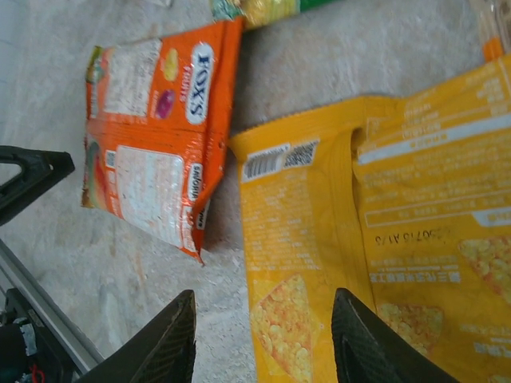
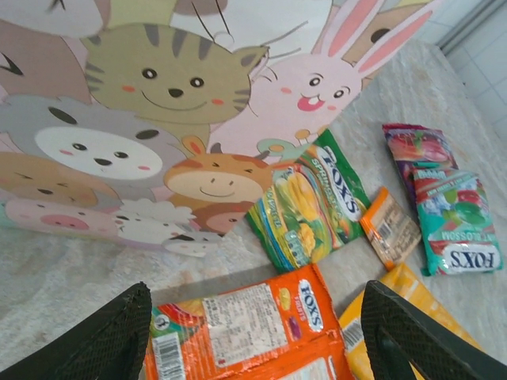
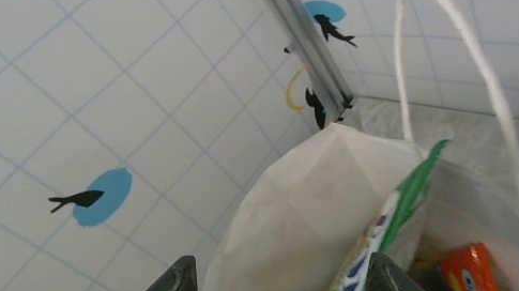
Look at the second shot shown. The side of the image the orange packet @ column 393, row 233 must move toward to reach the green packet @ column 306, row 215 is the left.
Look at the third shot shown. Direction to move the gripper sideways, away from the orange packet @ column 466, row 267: left.
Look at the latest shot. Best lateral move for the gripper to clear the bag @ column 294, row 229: left.
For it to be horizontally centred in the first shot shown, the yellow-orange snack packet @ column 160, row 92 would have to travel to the right.
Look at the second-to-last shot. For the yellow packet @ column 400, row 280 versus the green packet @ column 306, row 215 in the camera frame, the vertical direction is down.
